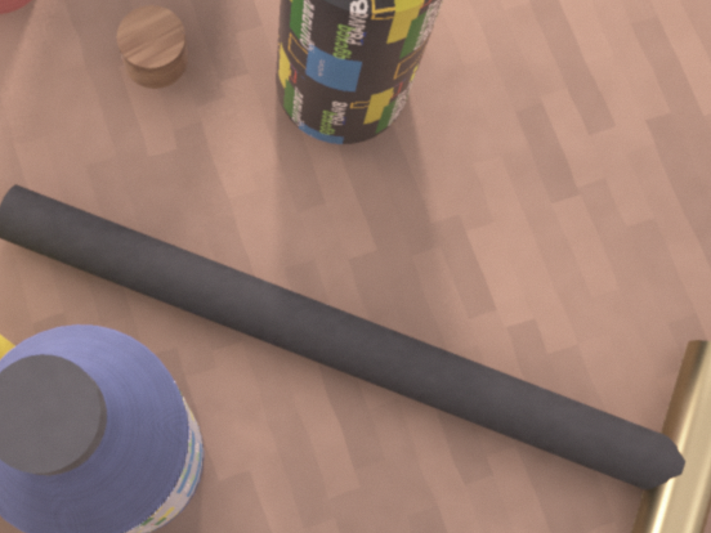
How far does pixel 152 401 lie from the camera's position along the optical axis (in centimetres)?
30.8

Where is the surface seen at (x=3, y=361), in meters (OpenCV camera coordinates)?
(-0.108, 0.029, 0.317)

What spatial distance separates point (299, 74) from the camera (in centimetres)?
42.7

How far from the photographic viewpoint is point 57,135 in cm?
47.5

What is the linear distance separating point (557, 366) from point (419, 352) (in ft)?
0.226

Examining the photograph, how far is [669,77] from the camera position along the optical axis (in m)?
0.510

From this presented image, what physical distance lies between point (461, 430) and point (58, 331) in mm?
203

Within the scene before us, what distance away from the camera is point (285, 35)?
1.360 feet

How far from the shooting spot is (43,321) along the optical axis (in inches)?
17.91

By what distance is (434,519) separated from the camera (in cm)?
45.2

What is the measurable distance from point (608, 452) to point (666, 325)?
7.3 cm

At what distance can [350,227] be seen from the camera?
1.570ft

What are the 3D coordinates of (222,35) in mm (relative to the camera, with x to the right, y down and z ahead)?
(-63, -109, 494)

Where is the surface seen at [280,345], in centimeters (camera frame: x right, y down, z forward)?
(-3.2, 3.4, 44.7)

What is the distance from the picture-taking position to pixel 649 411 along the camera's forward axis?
1.548 feet
